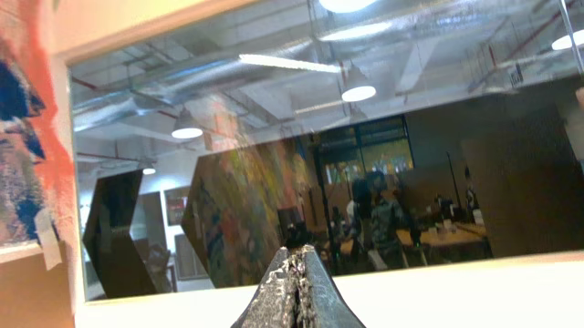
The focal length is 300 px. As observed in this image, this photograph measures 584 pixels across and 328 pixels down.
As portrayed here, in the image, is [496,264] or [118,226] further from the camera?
[118,226]

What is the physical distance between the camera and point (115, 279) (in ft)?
3.340

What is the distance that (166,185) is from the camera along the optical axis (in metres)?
1.066

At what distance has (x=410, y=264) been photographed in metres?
0.819

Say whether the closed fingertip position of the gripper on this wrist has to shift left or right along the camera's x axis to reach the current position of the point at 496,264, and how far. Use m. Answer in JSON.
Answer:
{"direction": "right", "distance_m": 0.514}

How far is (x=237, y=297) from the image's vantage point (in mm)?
874

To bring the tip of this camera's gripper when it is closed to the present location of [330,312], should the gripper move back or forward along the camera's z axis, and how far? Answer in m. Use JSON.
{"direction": "back", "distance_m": 0.037}

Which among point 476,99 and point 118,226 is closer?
point 476,99

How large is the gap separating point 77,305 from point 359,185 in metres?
1.054

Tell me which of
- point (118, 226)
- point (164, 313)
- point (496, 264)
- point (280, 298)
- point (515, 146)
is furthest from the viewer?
point (118, 226)

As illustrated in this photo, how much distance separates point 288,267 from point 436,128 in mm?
915

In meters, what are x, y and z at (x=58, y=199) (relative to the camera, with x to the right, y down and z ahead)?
(-0.823, 0.134, 1.048)

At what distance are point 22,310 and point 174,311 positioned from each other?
0.443m

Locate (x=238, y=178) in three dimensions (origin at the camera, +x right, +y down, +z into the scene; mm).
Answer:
(-171, 53, 1004)

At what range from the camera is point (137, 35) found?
1089mm

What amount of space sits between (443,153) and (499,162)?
0.463 ft

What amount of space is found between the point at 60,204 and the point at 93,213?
0.352 feet

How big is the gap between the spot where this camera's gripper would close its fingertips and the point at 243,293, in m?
0.863

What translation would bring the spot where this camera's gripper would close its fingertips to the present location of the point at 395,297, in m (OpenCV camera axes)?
(0.270, 0.308, 0.652)

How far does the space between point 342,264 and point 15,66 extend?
4.142ft

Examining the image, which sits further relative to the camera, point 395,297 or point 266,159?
point 266,159

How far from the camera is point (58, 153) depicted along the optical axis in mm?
1082

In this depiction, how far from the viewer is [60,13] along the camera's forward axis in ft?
3.810

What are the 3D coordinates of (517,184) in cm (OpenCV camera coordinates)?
(61.2, 5.9, 78.5)

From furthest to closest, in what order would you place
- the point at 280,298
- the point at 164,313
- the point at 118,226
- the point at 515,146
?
the point at 118,226, the point at 164,313, the point at 515,146, the point at 280,298

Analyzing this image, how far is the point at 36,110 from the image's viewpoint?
3.391 feet

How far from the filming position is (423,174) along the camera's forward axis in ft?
2.811
